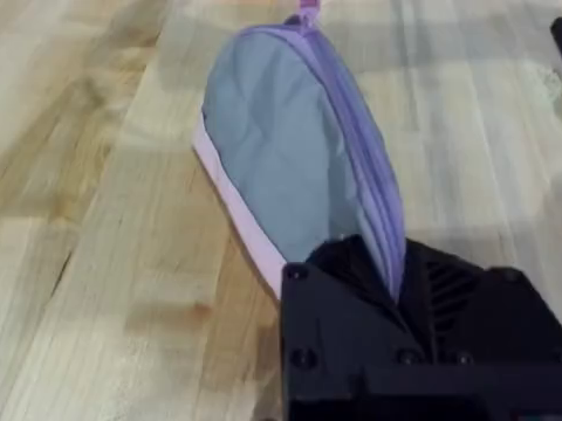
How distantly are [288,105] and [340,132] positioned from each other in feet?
0.10

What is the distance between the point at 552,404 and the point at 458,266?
0.07 metres

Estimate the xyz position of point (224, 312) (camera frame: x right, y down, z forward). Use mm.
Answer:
(-32, 58, 242)

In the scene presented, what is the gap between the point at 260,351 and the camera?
23.2 cm

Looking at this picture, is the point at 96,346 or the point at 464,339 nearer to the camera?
the point at 464,339

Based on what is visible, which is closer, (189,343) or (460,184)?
(189,343)

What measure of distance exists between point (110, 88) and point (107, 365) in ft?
0.71

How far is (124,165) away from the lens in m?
0.29

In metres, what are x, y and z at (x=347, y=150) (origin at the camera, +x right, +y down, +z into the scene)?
(0.029, -0.027, 0.190)

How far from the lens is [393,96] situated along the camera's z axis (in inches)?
14.25

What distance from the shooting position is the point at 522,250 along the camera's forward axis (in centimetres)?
28.6

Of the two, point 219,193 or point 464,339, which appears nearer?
point 464,339

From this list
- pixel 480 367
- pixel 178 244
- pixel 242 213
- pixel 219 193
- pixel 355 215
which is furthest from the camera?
pixel 219 193

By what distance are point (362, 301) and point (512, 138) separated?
0.27 meters

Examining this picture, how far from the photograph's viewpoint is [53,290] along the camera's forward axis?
0.24 metres

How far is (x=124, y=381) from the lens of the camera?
21.6 cm

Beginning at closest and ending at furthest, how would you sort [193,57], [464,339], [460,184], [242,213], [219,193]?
[464,339], [242,213], [219,193], [460,184], [193,57]

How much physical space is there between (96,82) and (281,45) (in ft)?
0.64

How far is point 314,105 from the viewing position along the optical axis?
0.658 ft

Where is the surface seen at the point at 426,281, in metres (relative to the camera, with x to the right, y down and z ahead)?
(0.056, 0.027, 0.165)

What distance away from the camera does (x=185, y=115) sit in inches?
12.84

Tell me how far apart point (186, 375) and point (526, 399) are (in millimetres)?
166

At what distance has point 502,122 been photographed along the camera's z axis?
357 mm
